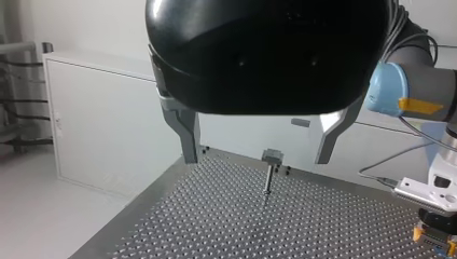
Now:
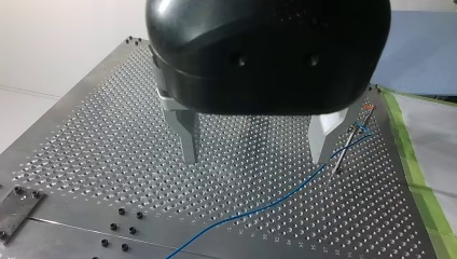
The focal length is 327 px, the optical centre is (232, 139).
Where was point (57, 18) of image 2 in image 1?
[127, 118]
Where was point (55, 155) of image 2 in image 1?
out of view
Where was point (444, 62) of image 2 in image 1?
out of view
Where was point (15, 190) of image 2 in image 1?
out of view
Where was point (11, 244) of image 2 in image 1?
out of view
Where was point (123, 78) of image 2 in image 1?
[185, 194]
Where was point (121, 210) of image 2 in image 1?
out of view
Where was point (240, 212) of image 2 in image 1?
out of view
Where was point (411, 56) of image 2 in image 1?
out of view
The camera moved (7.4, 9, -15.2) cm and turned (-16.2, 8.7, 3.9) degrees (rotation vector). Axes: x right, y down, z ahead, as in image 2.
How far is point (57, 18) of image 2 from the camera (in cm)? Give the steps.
Match in image 1: (127, 118)
Lens distortion: small
With the camera's turn undone = (127, 118) rotated by (16.2, -8.7, -3.9) degrees = (55, 26)
Shift in y = 26 − 18 = 8 px, too small to triangulate
Depth ≈ 155.3 cm
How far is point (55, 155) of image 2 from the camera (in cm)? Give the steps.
Match in image 1: out of view, so can't triangulate
Depth ≈ 61.0 cm
